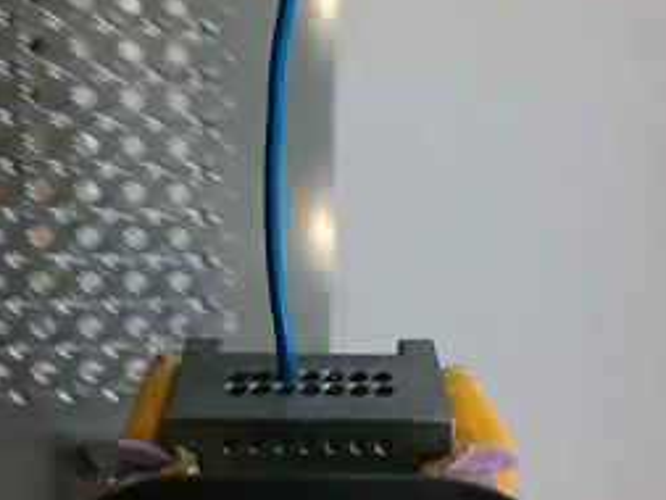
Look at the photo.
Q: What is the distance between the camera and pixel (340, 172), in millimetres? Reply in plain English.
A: The range from the camera to pixel (340, 172) is 390 millimetres.
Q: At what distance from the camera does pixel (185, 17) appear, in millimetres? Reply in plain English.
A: Pixel (185, 17) is at a depth of 348 millimetres.
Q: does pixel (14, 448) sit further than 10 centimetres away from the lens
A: yes
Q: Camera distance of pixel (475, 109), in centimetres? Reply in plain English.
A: The distance between the lens and pixel (475, 109) is 40.7 centimetres.
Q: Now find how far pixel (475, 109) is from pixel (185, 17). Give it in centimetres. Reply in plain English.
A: The distance separating pixel (185, 17) and pixel (475, 109) is roughly 15.2 centimetres.
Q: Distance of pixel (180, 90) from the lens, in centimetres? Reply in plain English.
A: The camera is separated from pixel (180, 90) by 35.0 centimetres.
